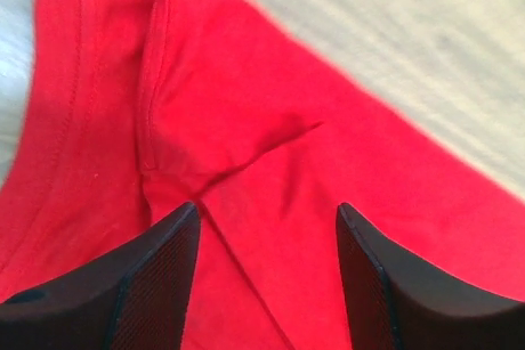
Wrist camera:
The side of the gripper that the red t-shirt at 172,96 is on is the left.
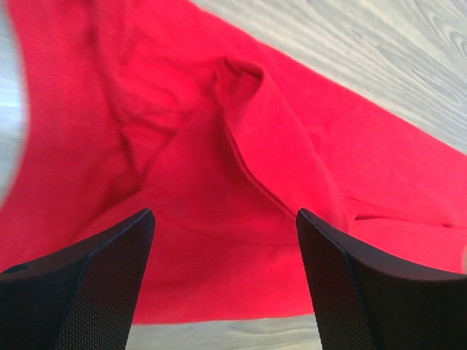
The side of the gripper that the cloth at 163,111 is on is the left.
